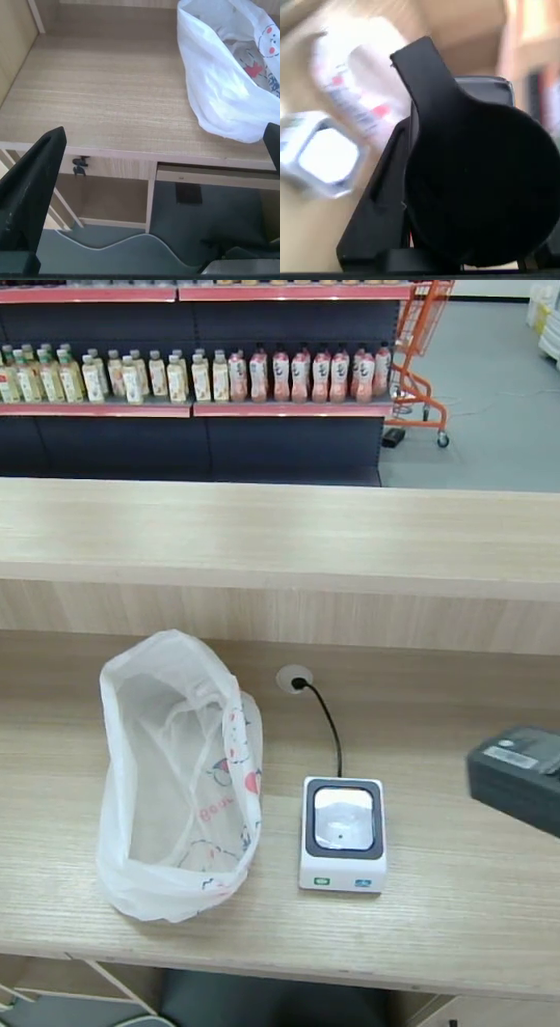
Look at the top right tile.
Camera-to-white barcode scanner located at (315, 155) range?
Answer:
I'd say 362 mm.
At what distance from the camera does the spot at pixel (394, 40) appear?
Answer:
473 mm, roughly.
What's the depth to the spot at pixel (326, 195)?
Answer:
The camera is 377 mm from the spot at pixel (326, 195).
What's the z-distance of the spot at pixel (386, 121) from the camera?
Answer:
452 mm, roughly.
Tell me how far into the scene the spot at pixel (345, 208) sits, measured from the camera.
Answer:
The depth is 475 mm.
